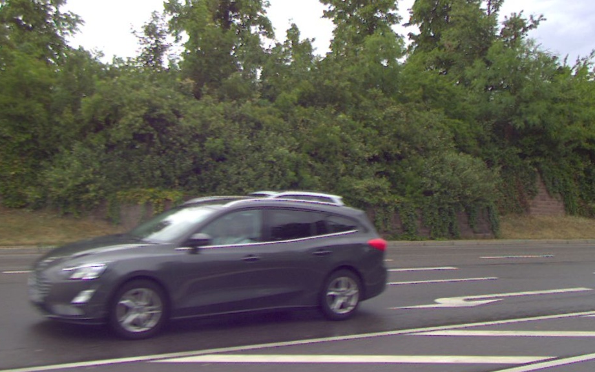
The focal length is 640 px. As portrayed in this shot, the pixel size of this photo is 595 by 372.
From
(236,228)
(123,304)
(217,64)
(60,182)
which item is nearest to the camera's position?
(123,304)

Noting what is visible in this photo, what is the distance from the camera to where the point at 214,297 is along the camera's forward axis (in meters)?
6.98

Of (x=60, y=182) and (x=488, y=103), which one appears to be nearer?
(x=60, y=182)

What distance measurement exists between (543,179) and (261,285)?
79.6 feet

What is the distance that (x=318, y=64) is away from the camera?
76.4 feet

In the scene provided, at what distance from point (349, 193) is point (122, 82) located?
733 centimetres

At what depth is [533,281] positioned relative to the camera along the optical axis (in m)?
12.1

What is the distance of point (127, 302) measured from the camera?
6.52 m

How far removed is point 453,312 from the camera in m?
8.62

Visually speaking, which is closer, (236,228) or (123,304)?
(123,304)

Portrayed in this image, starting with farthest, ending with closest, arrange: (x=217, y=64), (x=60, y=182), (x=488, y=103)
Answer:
1. (x=488, y=103)
2. (x=217, y=64)
3. (x=60, y=182)

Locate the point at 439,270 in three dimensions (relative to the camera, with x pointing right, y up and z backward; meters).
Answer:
(2.84, -1.64, -13.17)

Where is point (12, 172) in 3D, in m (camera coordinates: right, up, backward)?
(-8.51, 0.39, -18.27)

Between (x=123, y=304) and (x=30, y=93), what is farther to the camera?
(x=30, y=93)

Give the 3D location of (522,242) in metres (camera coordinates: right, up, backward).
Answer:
(7.41, -1.81, -22.04)

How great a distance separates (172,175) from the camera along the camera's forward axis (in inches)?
703

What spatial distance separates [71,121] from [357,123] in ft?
31.1

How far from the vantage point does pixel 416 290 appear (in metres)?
10.4

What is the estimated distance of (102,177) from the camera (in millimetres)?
17894

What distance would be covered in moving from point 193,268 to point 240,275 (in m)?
0.62

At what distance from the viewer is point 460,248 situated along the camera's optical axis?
18.8 m

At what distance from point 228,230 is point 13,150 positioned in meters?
12.5

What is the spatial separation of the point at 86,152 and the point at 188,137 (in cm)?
302
